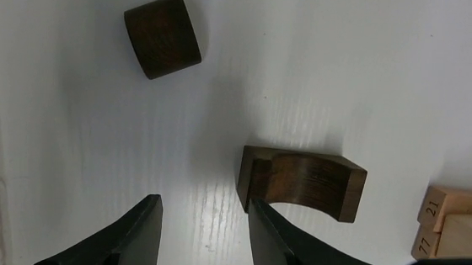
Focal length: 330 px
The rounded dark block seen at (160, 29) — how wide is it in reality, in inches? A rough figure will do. ~1 in
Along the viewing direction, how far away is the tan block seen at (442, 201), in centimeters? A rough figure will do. ~19 cm
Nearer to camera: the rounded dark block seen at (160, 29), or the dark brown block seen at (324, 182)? the rounded dark block
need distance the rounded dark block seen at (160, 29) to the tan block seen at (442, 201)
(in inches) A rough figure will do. ~7 in
